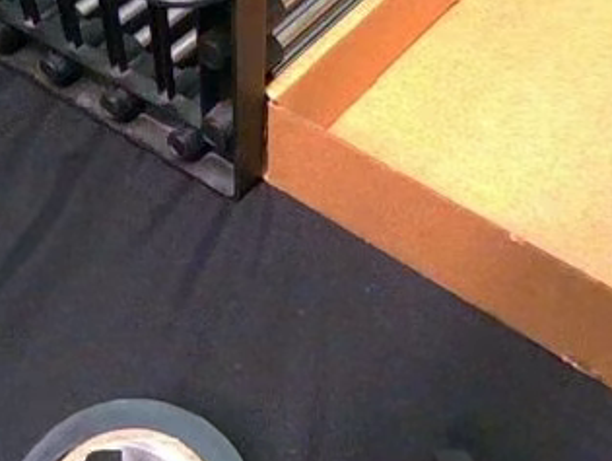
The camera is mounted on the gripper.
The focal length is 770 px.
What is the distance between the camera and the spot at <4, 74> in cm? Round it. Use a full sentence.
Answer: The range from the camera to the spot at <4, 74> is 30 centimeters.
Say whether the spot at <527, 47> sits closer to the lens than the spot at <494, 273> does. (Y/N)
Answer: N
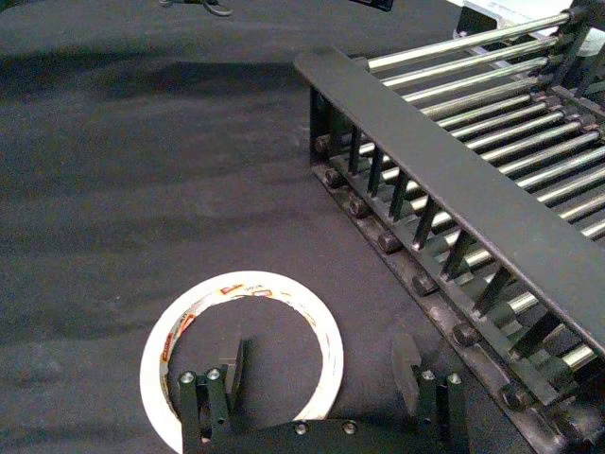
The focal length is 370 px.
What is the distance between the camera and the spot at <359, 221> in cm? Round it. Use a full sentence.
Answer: The range from the camera to the spot at <359, 221> is 24 centimeters.
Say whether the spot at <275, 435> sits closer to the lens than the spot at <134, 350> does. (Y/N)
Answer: Y
